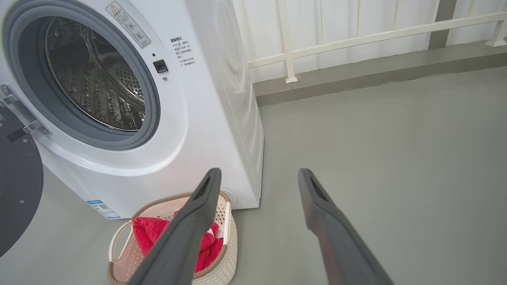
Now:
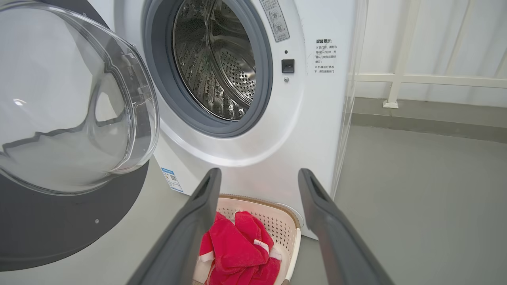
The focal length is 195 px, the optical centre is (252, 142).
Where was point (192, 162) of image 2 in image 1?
[115, 183]
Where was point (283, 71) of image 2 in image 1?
[159, 71]
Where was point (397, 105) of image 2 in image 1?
[296, 79]
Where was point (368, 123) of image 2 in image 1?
[280, 100]
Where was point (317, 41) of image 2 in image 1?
[171, 40]
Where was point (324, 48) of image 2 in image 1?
[180, 45]
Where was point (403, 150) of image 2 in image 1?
[309, 113]
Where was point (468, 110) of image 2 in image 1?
[348, 68]
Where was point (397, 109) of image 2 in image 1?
[297, 81]
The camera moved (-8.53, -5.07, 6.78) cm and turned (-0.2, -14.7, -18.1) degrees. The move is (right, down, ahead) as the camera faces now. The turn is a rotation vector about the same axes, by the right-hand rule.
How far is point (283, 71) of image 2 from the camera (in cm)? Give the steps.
In image 1: (159, 71)
Lens distortion: small
With the camera's turn undone = (159, 71) rotated by (0.2, 14.7, 18.1) degrees = (238, 59)
Shift in x = 238 - 283 = -45 px
Pixels from centre = 238 - 252 = -14 px
Depth = (focal length * move right - pixels from centre * move ahead) / shift = (195 * (-8.53) - (-14) * 6.78) / (-45) = (-1663.35 - (-94.92)) / (-45) = -1568.43 / (-45) = 34.9 cm
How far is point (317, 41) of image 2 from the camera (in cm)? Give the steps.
In image 1: (171, 40)
Lens distortion: small
With the camera's turn undone = (171, 40) rotated by (0.2, 14.7, 18.1) degrees = (257, 33)
Shift in x = 257 - 317 = -60 px
Pixels from centre = 257 - 252 = 5 px
Depth = (focal length * move right - pixels from centre * move ahead) / shift = (195 * (-8.53) - 5 * 6.78) / (-60) = (-1663.35 - 33.9) / (-60) = -1697.25 / (-60) = 28.3 cm
